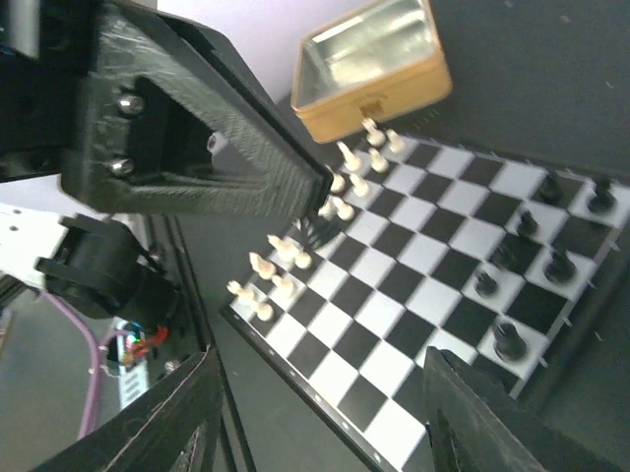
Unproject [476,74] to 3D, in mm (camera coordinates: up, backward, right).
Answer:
(185, -434, 189)

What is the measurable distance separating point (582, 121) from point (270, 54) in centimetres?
49.0

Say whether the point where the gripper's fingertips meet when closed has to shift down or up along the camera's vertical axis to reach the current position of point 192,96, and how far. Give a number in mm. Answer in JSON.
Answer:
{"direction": "up", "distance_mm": 75}

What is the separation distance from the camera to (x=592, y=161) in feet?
1.028

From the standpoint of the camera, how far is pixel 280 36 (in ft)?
2.109

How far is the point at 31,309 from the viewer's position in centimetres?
65.9

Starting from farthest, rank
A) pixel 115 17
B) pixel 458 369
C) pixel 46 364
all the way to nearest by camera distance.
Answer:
1. pixel 46 364
2. pixel 115 17
3. pixel 458 369

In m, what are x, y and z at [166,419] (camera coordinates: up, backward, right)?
(-0.033, -0.068, -0.026)

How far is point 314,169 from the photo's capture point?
129 millimetres

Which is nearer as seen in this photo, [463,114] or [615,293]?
[615,293]

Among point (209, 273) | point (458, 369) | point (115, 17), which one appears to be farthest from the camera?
point (209, 273)

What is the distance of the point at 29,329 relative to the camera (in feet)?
2.043

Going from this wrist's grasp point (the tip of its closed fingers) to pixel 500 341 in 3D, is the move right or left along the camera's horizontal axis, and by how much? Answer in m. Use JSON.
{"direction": "right", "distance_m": 0.120}

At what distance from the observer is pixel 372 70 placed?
546 mm

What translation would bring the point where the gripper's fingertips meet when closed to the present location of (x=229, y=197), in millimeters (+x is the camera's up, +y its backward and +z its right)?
(46, -29, -29)

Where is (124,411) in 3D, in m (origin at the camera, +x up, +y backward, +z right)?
(-0.030, -0.065, -0.032)

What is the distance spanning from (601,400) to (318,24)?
0.652 meters

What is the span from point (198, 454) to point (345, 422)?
0.224 metres

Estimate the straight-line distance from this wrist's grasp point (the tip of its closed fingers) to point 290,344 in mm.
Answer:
256

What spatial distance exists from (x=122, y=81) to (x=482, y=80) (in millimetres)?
417

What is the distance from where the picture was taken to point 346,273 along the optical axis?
1.161 feet

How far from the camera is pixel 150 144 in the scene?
5.17 inches

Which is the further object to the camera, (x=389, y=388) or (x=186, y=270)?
(x=186, y=270)

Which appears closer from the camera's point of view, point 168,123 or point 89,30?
point 89,30

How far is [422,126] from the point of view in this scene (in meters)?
0.431

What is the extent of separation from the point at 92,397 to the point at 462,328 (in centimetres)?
40.9

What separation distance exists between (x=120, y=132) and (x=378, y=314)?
0.247 meters
